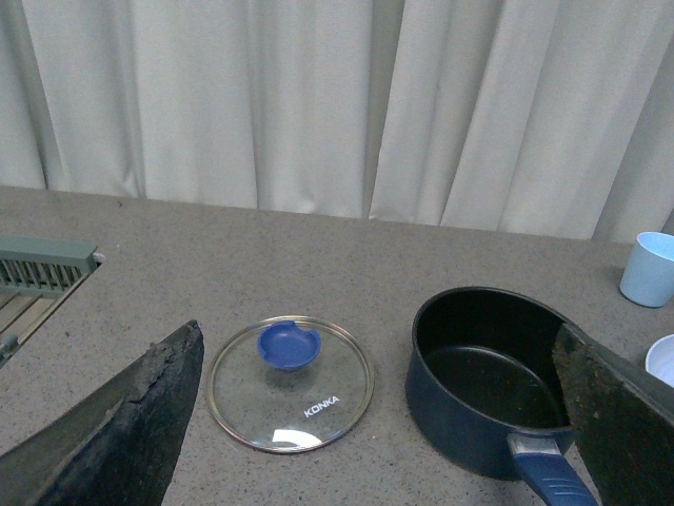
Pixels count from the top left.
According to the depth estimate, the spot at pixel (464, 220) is 73 cm from the camera.
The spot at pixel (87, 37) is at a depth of 61 cm.
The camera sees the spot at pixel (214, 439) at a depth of 37 cm.
